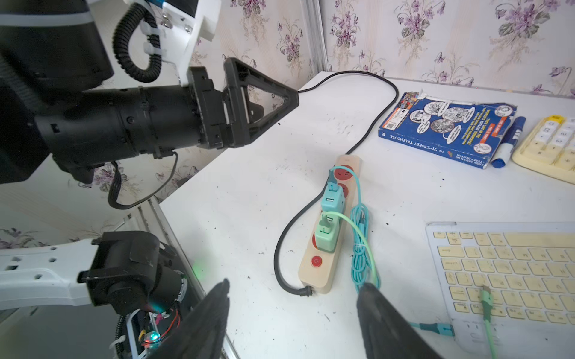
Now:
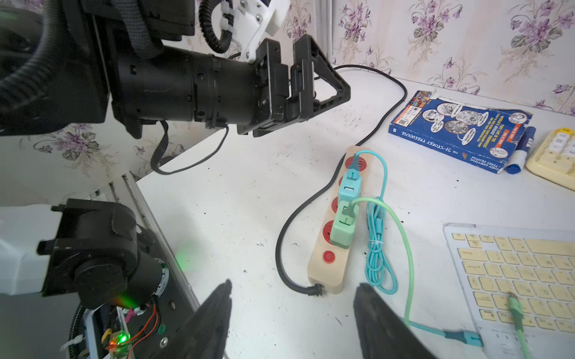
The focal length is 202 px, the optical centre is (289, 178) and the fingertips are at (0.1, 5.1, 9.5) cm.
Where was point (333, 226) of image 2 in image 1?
[315, 235]
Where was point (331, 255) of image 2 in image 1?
[318, 259]
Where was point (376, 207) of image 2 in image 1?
[358, 214]
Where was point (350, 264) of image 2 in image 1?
[339, 266]
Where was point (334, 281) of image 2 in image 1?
[321, 282]
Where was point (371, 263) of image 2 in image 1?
[356, 264]
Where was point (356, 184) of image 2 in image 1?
[336, 195]
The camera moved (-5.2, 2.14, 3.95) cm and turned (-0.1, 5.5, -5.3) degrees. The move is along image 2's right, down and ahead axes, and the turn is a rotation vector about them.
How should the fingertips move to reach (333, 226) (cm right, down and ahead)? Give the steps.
Match in image 1: (315, 235)
Lens distortion: small
With the camera's turn undone = (315, 235) rotated by (0.1, -5.5, 5.3) degrees = (290, 236)
Shift in x = 290 - 333 = -43 px
Pixels from centre = 290 - 289 = 1 px
Depth = (focal length * move right - pixels from centre * move ahead) / shift = (202 * (-5.2) - 1 * 3.95) / (-43) = (-1050.4 - 3.95) / (-43) = -1054.35 / (-43) = 24.5 cm
Right of the camera: about 5.4 cm
Down from the camera: about 5.5 cm
From the fingertips = (right, down, depth) - fingertips = (5.4, 5.5, 24.5) - (0.1, 5.1, 9.5) = (5.3, 0.4, 15.0) cm
If I closed now, would that point be between the fingertips? no
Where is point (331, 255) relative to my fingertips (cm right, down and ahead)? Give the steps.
Match in image 1: (318, 259)
Lens distortion: small
With the camera's turn undone = (318, 259) rotated by (0.1, -5.5, 5.3) degrees = (291, 259)
Shift in x = 291 - 331 = -40 px
Pixels from centre = 291 - 289 = 2 px
Depth = (focal length * move right - pixels from centre * move ahead) / shift = (202 * (-5.2) - 2 * 3.95) / (-40) = (-1050.4 - 7.9) / (-40) = -1058.3 / (-40) = 26.5 cm
Right of the camera: about 5.5 cm
Down from the camera: about 9.4 cm
From the fingertips = (right, down, depth) - fingertips = (5.5, 9.4, 26.5) - (0.1, 5.1, 9.5) = (5.4, 4.3, 17.0) cm
If I closed now, would that point be between the fingertips? no
